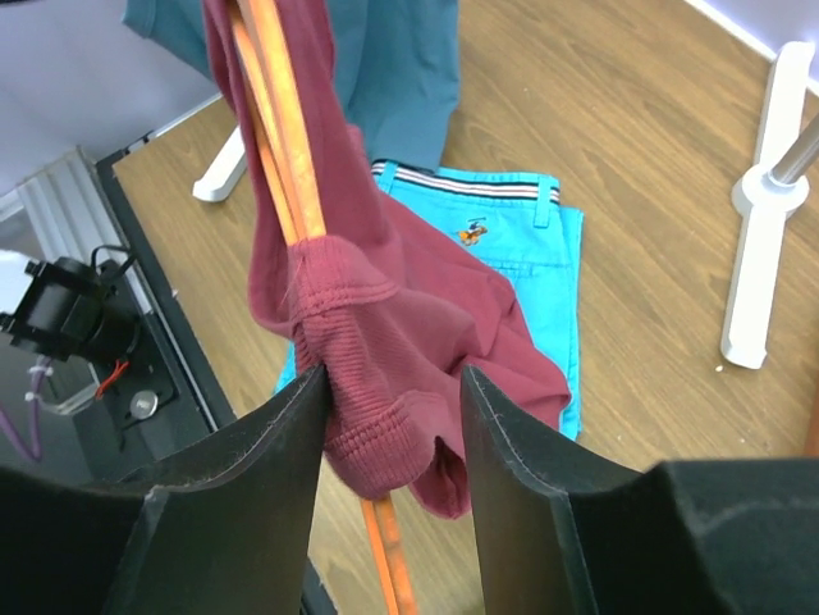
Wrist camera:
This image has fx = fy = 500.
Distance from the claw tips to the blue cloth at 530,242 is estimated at 37.4 centimetres.
